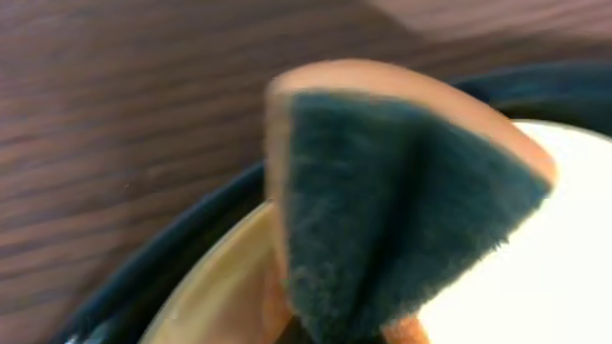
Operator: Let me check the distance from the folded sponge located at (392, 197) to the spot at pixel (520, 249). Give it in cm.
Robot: 5.0
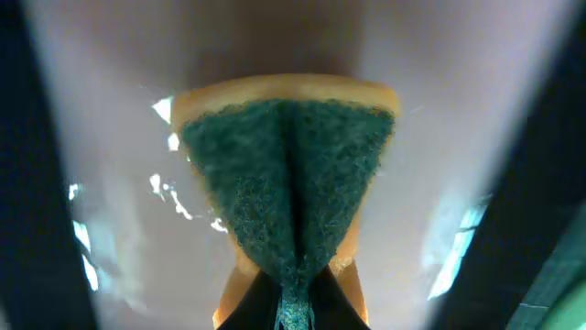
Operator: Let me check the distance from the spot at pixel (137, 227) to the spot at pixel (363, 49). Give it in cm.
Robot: 10.9
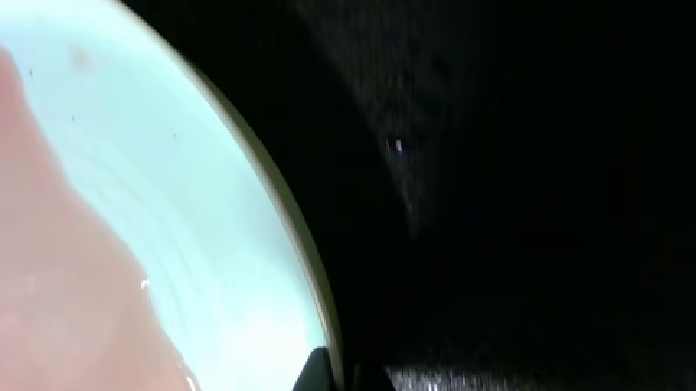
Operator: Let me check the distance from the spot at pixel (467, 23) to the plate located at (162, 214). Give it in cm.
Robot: 8.0
